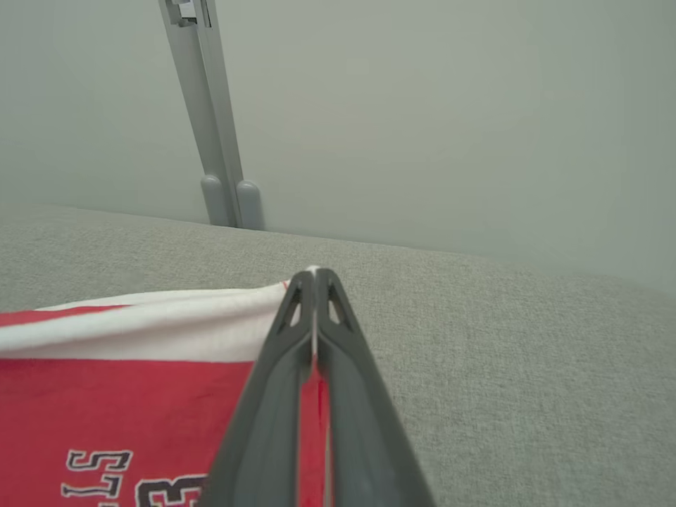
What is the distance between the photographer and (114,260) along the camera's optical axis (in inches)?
10.78

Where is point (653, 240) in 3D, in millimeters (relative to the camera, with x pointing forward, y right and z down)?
(584, 495, -21)

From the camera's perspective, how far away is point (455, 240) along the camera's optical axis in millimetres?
627

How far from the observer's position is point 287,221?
2.094 feet

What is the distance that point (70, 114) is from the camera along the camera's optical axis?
53.4 centimetres

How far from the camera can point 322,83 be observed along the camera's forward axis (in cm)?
46.6

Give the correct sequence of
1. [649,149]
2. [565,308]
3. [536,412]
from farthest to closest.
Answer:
[649,149] > [565,308] > [536,412]

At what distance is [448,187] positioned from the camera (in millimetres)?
557

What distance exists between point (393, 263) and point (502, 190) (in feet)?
1.097

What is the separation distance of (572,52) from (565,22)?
36 millimetres

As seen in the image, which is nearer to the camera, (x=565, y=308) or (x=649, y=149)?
(x=565, y=308)

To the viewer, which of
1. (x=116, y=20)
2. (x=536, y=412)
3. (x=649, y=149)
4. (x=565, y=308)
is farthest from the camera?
(x=649, y=149)

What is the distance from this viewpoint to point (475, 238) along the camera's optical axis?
0.619 metres

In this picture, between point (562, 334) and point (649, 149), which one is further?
point (649, 149)

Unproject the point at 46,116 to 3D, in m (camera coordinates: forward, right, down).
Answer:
(0.540, -0.498, -0.236)

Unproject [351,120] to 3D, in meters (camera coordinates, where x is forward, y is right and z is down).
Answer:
(0.498, 0.018, -0.188)

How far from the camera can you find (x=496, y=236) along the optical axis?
2.008 feet

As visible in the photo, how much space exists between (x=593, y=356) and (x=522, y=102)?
34.1 centimetres

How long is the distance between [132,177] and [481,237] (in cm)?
63.4

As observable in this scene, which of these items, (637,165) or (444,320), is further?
(637,165)

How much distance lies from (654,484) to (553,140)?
0.422 metres

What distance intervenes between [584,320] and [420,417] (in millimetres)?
160

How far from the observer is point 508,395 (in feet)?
0.726
